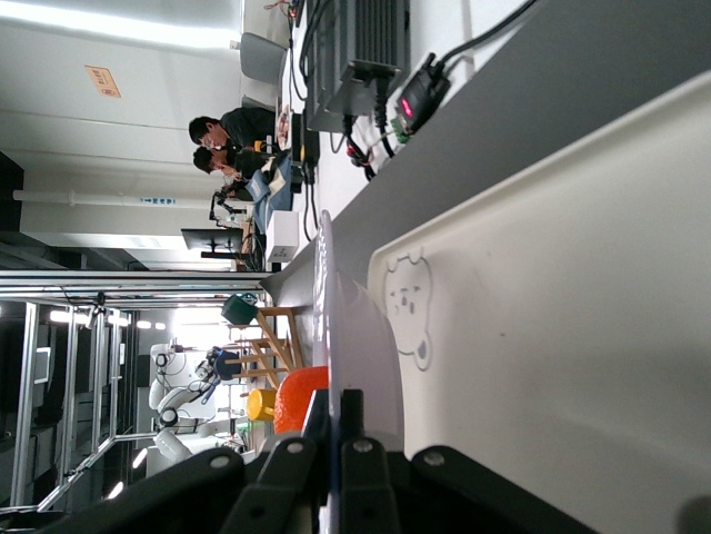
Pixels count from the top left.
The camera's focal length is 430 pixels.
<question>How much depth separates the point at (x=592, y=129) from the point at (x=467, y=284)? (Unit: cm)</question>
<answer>Depth difference is 9.7 cm.</answer>
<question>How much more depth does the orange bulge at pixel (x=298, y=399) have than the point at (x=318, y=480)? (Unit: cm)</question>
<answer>That's about 11.0 cm.</answer>
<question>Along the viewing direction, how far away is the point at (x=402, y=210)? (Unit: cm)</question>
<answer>40.7 cm, roughly.</answer>
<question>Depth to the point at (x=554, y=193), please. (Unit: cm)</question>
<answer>It's about 20.8 cm away.</answer>
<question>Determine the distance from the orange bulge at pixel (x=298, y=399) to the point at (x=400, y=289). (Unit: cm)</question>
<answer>About 19.3 cm, straight-line.</answer>
